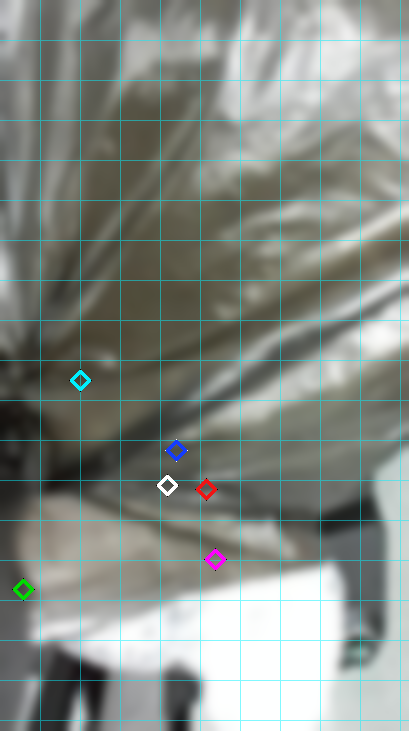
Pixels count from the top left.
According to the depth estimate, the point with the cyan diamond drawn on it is 13 cm from the camera.
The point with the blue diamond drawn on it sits 13 cm from the camera.
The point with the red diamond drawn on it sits 14 cm from the camera.
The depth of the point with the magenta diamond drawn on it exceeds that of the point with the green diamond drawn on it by 5 cm.
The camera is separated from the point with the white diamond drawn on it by 13 cm.
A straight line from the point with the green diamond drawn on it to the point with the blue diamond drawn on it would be 6 cm long.
